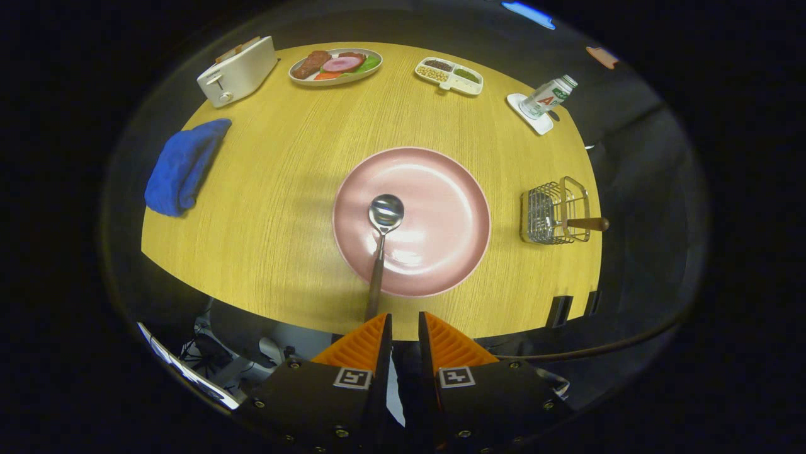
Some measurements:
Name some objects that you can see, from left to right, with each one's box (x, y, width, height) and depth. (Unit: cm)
- pink plate: [333, 147, 158, 150], 27.8 cm
- metal spoon: [365, 194, 39, 127], 24.8 cm
- white divided tray: [414, 57, 70, 38], 32.5 cm
- white coaster: [506, 93, 47, 42], 39.1 cm
- metal wire basket: [520, 176, 89, 69], 29.1 cm

